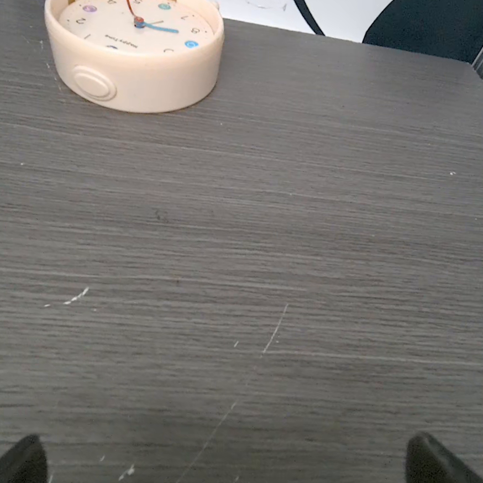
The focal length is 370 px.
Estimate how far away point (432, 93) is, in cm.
34.9
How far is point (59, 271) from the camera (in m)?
0.173
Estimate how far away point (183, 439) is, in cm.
13.9
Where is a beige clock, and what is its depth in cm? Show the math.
Position in the image: (135, 31)
Opposite edges: (50, 41), (222, 46)
Span in pixels = sqrt((222 - 50)**2 + (46 - 41)**2) = 172 px
Physical span ~ 10.9 cm
Distance from the camera = focal length * physical span / span in pixels = 370 * 10.9 / 172 = 23.4 cm
